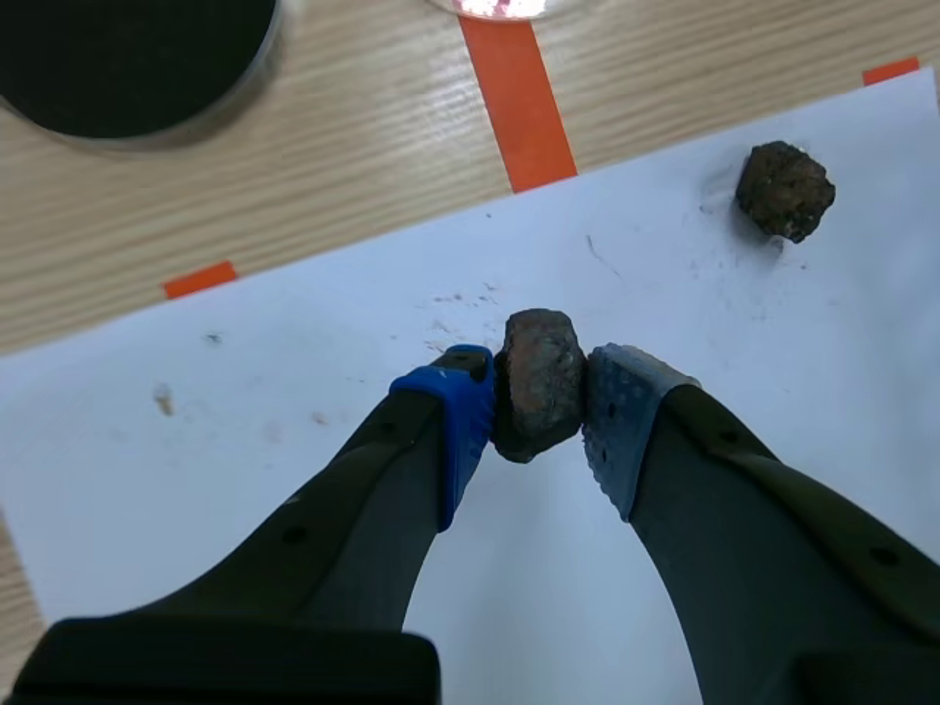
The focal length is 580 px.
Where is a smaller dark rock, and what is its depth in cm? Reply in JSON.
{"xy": [785, 188], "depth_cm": 15.8}
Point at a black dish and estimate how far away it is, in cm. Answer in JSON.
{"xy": [132, 59], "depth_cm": 14.8}
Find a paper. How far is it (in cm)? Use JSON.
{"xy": [265, 470], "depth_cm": 16.1}
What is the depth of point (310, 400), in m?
0.162
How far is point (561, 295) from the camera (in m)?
0.169
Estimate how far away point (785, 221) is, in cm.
16.2
